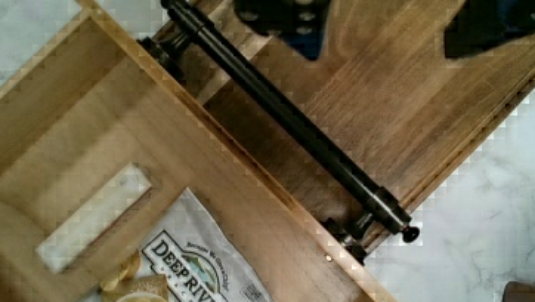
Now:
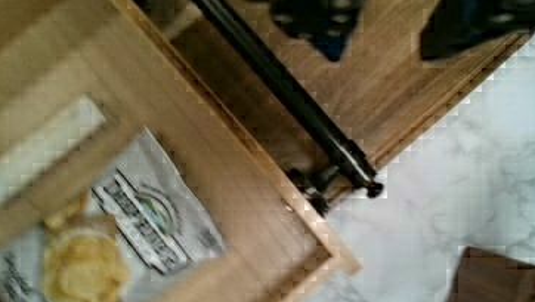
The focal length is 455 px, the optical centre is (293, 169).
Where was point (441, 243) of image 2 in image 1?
[483, 280]
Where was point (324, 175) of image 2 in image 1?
[359, 223]
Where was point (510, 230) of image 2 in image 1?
out of view
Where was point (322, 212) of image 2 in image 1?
[361, 259]
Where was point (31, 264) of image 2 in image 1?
out of view
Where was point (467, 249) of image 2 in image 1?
[510, 284]
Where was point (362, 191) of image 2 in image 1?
[398, 236]
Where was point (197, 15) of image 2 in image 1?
[228, 81]
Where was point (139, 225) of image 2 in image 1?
[188, 284]
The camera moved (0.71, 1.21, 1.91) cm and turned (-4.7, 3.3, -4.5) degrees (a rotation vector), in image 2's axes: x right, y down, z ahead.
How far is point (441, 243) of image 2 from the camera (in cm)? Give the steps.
In image 1: (483, 280)
Lens distortion: small
Corrected for the turn = (483, 280) rotated by (4.7, -3.3, 4.5) degrees = (443, 252)
Shift in y = 252 - 243 = 9 px, too small to triangulate
Estimated depth ~ 44.3 cm
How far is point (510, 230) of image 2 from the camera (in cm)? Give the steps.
In image 1: out of view, so can't triangulate
Estimated depth ~ 44.5 cm
